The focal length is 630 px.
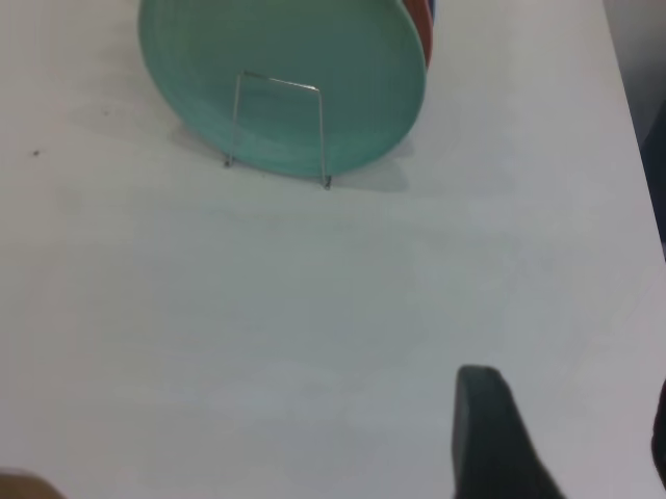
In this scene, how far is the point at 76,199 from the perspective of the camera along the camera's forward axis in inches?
19.43

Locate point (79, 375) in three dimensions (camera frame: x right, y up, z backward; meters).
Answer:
(-0.165, -0.081, -0.426)

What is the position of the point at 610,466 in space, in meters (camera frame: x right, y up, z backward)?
(0.191, -0.143, -0.431)

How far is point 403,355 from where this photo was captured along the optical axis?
0.456 metres

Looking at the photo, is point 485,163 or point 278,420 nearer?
point 278,420

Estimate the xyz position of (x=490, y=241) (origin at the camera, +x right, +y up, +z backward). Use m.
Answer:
(0.132, 0.011, -0.512)

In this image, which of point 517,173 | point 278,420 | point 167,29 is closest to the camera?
point 278,420

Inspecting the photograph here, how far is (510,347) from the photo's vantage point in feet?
1.533

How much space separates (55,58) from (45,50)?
0.014m

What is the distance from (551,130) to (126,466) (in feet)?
1.471

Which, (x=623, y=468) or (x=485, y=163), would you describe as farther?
(x=485, y=163)

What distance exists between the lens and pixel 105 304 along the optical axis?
453 millimetres

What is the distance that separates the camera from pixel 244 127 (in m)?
0.527

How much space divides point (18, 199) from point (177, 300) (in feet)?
0.497

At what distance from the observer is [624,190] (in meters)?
0.552

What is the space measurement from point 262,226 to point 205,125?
0.324 feet

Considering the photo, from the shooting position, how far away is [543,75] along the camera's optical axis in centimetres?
61.5

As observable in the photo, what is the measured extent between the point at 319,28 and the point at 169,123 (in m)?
0.155

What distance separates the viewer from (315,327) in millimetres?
460

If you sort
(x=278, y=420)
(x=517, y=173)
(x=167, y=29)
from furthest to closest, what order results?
(x=517, y=173) > (x=167, y=29) > (x=278, y=420)

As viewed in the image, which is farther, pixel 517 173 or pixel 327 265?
pixel 517 173

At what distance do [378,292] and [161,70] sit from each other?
23.9 centimetres

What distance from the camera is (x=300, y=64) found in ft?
1.624
